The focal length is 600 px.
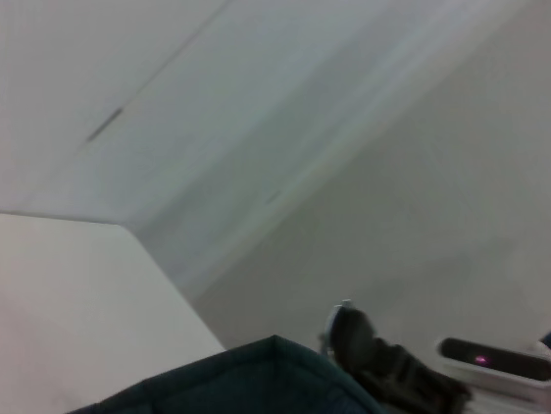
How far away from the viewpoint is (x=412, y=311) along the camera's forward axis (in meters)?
1.508

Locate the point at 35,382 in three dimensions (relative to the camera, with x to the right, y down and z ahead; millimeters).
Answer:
(-171, 125, 425)

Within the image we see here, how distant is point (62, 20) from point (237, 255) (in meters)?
1.084

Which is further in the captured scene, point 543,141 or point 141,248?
point 543,141

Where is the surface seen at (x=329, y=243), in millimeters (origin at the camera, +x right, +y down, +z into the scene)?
(136, 92, 1502)

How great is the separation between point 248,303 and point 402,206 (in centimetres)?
45.7

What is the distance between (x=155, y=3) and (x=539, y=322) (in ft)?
4.453

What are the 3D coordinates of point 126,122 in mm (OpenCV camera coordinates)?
(-141, -81, 564)

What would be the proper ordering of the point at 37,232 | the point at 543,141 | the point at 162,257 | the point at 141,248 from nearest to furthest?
the point at 37,232
the point at 141,248
the point at 162,257
the point at 543,141

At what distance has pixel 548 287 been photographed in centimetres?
149.6

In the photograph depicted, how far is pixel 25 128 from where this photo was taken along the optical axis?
0.461 metres

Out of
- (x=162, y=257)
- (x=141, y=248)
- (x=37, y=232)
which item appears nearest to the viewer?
(x=37, y=232)

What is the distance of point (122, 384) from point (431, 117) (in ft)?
3.797

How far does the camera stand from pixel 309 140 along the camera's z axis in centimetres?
107.5

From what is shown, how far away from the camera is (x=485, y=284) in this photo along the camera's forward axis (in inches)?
59.26

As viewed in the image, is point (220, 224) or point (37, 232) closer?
point (37, 232)

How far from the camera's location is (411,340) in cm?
150.8

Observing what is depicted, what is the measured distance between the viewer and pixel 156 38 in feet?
1.609

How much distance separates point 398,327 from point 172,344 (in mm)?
960

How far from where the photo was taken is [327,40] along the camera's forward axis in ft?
2.494

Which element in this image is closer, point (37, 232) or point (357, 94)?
point (37, 232)

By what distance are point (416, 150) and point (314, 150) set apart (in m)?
0.435

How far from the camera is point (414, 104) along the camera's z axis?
4.853 feet
